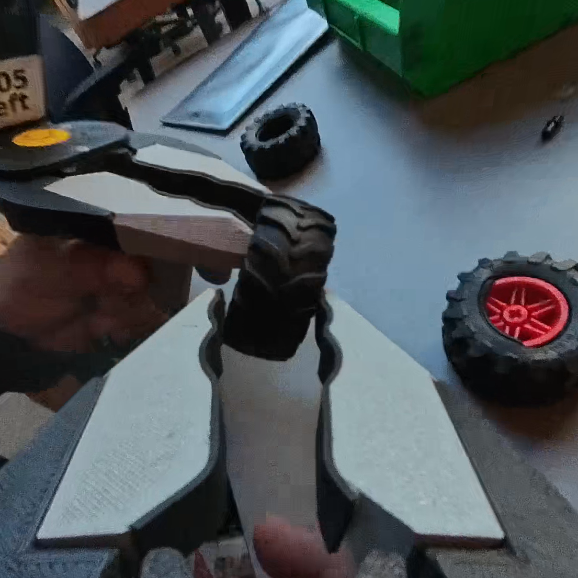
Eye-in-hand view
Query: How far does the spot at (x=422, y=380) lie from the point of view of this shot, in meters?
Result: I'd estimate 0.094 meters.
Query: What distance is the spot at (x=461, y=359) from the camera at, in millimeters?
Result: Looks like 154 millimeters.
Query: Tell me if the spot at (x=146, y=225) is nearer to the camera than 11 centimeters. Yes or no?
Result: No
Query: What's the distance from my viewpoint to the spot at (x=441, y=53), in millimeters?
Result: I'd say 283 millimeters.
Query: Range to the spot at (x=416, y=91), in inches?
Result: Approximately 12.6 inches.
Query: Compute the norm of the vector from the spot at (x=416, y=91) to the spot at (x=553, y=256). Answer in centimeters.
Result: 17.8 centimeters or so.
